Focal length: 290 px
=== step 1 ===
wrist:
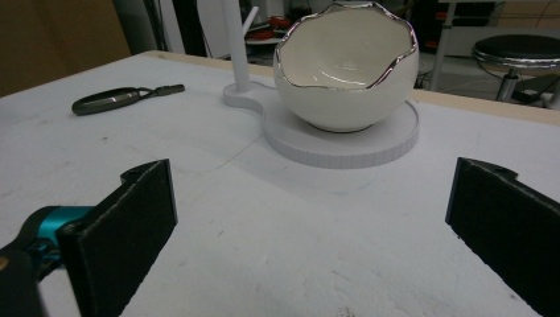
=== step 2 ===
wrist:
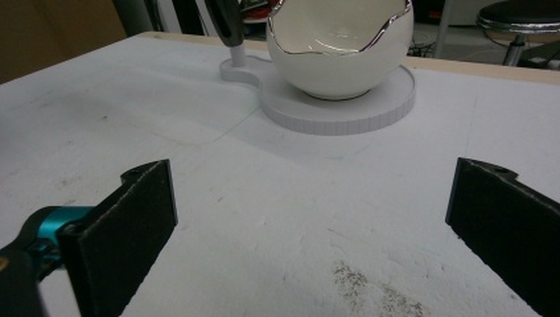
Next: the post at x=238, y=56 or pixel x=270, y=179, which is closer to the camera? Pixel x=270, y=179.
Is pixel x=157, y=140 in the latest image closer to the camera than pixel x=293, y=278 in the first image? No.
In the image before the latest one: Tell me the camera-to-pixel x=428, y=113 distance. 320 mm.
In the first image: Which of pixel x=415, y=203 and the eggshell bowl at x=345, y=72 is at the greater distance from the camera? The eggshell bowl at x=345, y=72.
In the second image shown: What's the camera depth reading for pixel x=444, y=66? 353 mm.
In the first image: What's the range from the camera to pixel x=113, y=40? 1484 mm.
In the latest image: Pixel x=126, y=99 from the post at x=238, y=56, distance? 159 mm.
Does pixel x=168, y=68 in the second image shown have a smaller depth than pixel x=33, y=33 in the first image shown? Yes.
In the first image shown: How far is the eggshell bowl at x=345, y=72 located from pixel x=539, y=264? 272 mm.
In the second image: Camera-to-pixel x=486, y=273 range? 147 mm.
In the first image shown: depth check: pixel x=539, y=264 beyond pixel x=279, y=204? No.
